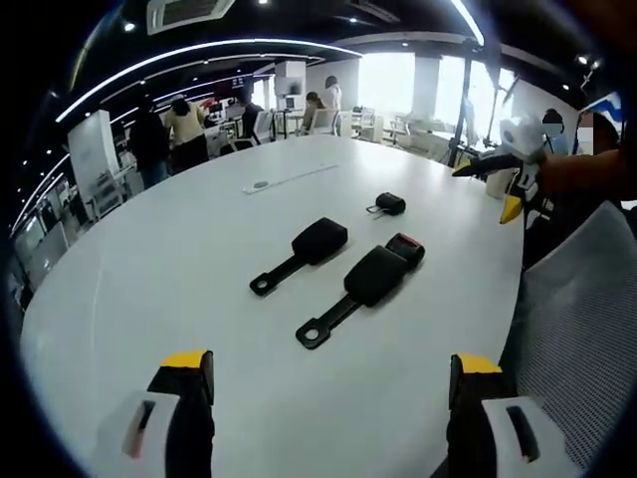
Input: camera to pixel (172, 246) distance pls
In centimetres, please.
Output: About 30.8 centimetres.
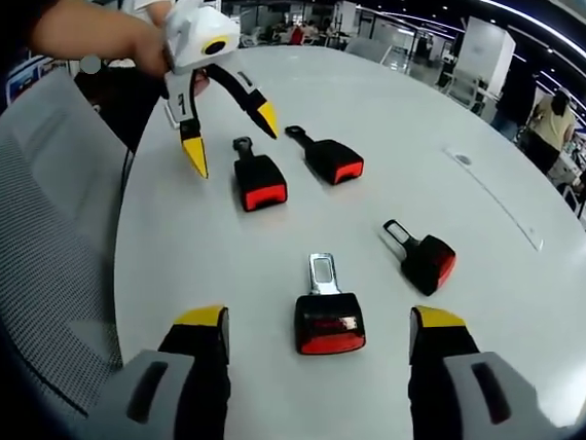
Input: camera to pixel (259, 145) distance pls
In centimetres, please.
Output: About 32.1 centimetres.
